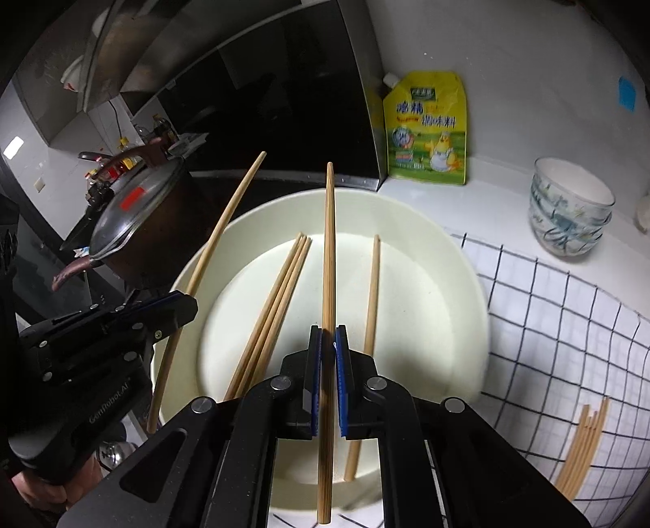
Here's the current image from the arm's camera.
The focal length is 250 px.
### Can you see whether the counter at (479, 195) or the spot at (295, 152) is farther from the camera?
The spot at (295, 152).

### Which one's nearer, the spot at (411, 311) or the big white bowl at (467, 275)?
The big white bowl at (467, 275) is nearer.

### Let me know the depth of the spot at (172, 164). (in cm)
26 centimeters, roughly.

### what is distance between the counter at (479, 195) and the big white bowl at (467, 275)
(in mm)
226 millimeters

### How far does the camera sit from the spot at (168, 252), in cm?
Approximately 26 centimeters.

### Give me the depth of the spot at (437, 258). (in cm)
I'd say 20 centimeters.

